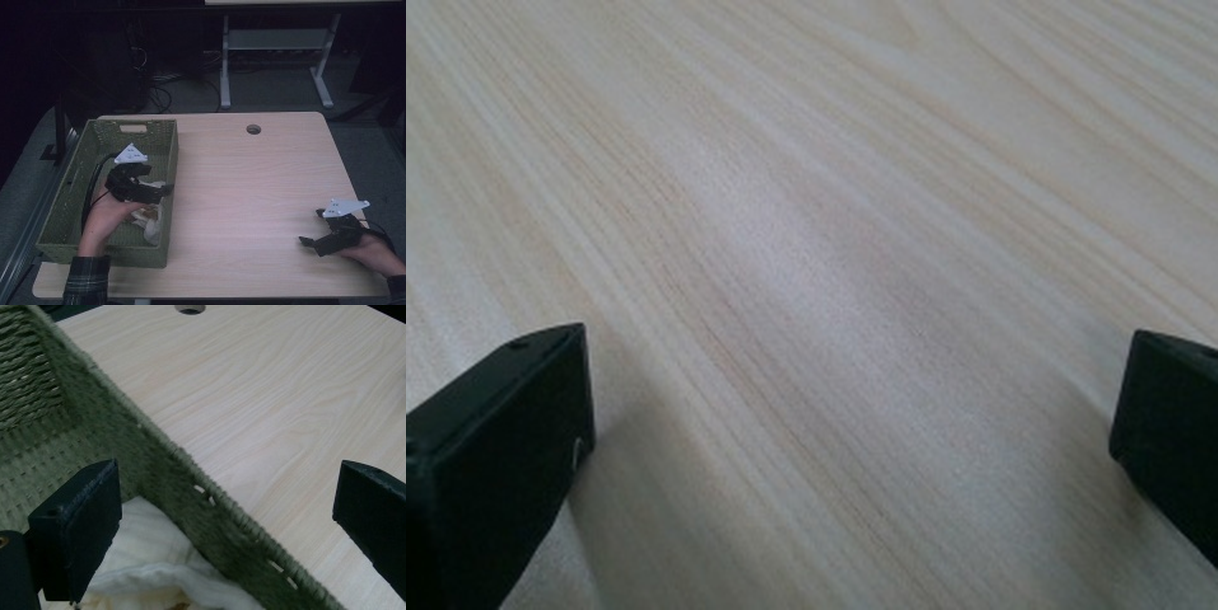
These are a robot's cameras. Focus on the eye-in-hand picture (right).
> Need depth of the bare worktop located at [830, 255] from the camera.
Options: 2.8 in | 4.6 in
4.6 in
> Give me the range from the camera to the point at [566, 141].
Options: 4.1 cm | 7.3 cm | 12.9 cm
12.9 cm
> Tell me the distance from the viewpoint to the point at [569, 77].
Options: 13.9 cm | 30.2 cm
13.9 cm
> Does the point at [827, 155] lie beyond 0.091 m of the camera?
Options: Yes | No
Yes
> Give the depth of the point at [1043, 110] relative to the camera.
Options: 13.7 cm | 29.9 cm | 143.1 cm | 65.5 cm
13.7 cm
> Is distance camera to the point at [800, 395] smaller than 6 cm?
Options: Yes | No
No
